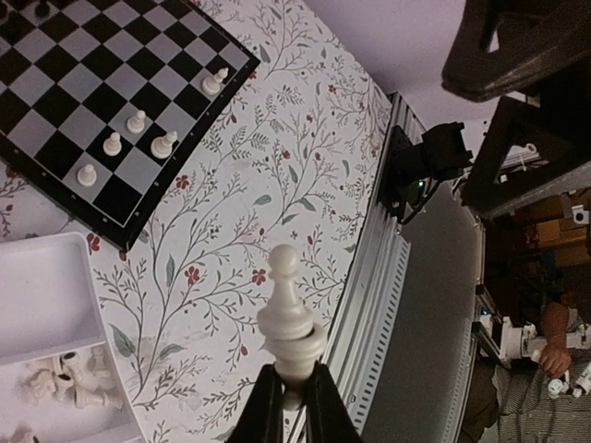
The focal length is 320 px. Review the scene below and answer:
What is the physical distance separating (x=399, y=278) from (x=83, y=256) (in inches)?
17.51

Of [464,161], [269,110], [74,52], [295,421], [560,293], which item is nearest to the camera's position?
[74,52]

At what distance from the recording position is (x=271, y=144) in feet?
1.212

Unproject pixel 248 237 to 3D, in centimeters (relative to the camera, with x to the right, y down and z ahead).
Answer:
(-4.6, 2.1, 32.2)

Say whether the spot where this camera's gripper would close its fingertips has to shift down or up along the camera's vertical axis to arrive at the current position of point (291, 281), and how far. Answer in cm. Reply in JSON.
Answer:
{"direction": "up", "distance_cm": 3.5}

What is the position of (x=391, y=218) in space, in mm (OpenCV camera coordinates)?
(163, 2, 508)

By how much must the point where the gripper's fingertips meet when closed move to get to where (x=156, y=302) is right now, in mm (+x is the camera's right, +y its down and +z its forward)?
(-117, 21, 153)

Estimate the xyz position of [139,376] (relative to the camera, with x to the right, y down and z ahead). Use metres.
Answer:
(-0.128, 0.133, 0.220)

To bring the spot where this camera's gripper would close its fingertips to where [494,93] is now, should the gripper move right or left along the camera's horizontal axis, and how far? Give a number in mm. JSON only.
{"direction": "right", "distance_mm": 51}

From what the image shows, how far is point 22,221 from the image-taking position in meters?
0.183

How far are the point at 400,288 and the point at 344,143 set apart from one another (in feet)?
0.815

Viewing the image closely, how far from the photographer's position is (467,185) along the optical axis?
0.360 feet

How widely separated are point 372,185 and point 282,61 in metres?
0.238

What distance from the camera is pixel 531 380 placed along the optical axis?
26.46 inches

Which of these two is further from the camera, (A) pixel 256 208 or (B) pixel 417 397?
(B) pixel 417 397

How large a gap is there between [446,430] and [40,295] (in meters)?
0.762

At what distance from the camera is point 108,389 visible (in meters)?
0.195

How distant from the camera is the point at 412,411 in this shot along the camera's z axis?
453 mm

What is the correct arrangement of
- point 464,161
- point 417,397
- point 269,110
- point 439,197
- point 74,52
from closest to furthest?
point 74,52 < point 269,110 < point 464,161 < point 417,397 < point 439,197

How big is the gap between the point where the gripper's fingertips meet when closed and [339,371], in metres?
0.312

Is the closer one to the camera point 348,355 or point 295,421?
point 295,421

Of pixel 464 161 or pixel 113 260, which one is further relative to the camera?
pixel 464 161

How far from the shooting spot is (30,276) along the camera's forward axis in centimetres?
17.9

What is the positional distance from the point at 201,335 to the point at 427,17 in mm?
643

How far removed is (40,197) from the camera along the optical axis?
0.196m

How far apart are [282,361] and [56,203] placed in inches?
8.66

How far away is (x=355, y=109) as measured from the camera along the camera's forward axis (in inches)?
20.10
